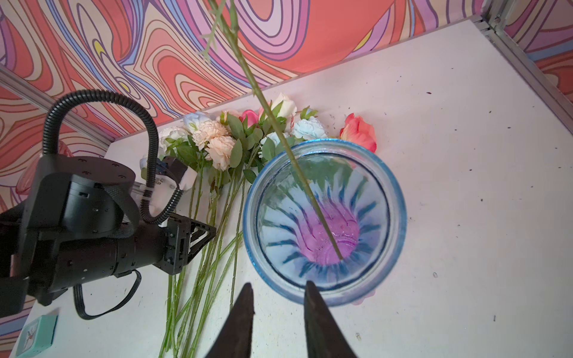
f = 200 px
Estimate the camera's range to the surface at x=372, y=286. ~3.9 inches.
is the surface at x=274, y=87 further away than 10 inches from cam Yes.
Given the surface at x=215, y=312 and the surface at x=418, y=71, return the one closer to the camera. The surface at x=215, y=312.
